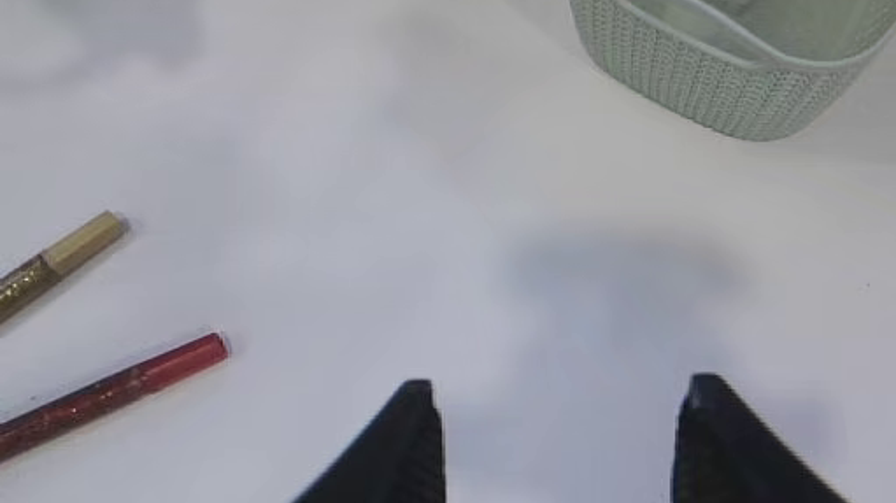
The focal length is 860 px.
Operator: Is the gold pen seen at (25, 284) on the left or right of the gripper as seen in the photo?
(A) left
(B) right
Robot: A
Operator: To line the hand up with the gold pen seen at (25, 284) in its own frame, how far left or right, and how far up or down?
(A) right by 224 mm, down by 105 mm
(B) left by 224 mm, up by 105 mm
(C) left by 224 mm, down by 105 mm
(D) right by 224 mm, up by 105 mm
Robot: C
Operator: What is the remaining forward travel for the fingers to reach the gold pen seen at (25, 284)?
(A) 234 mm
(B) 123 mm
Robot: A
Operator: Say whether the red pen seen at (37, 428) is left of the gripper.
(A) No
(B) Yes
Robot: B
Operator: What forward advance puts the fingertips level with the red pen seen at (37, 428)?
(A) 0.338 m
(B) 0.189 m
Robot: B
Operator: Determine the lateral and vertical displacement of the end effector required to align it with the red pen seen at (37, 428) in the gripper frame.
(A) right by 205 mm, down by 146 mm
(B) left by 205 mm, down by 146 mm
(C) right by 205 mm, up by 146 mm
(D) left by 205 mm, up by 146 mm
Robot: B
